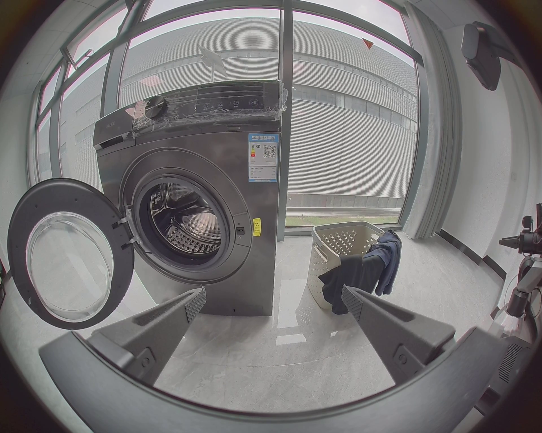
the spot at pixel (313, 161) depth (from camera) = 109 centimeters
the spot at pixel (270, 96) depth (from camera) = 26 centimeters
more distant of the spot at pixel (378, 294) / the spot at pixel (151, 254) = the spot at pixel (378, 294)
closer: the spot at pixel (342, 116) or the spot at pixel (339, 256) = the spot at pixel (339, 256)
